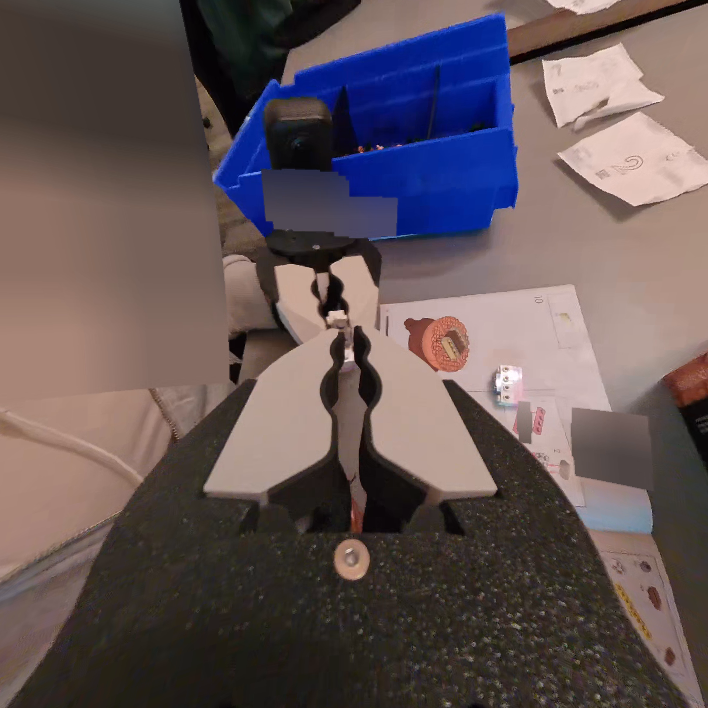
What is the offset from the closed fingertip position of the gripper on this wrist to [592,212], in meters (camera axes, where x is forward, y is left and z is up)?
(0.150, -0.237, 0.130)

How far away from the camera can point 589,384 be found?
23.1cm

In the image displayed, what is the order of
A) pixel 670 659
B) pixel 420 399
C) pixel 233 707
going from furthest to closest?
pixel 670 659 → pixel 420 399 → pixel 233 707

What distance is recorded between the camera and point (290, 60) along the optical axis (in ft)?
1.85

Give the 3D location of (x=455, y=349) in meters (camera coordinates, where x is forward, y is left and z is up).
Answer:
(0.273, -0.093, 0.004)

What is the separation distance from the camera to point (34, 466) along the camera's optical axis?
0.499 feet

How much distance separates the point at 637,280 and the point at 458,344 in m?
0.16

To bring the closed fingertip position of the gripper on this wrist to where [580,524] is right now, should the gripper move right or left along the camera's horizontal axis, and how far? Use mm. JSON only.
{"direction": "right", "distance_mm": 46}

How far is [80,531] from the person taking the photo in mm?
164

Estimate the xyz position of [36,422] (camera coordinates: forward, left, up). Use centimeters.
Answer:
(15.2, 16.2, -3.5)

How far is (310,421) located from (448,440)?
3.6cm

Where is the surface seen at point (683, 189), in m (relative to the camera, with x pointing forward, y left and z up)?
(0.274, -0.304, 0.152)

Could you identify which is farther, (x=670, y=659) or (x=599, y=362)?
(x=599, y=362)

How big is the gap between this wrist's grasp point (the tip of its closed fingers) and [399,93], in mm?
399

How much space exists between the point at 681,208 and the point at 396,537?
39.8cm

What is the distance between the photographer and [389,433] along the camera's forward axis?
76 mm

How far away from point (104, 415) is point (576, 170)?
1.535 feet

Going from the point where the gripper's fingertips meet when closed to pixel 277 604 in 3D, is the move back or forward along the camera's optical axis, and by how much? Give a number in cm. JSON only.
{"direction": "back", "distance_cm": 9.9}

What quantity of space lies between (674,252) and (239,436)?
14.61 inches

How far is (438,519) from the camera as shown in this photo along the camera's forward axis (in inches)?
2.29

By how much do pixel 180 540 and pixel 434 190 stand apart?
310 millimetres

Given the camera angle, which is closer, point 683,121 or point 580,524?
point 580,524

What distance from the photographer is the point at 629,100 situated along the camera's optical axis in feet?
1.08

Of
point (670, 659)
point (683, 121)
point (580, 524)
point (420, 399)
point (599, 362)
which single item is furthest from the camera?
point (683, 121)

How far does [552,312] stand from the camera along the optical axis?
263mm

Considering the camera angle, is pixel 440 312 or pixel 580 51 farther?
pixel 580 51

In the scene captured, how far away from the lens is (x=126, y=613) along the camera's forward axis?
0.142 ft
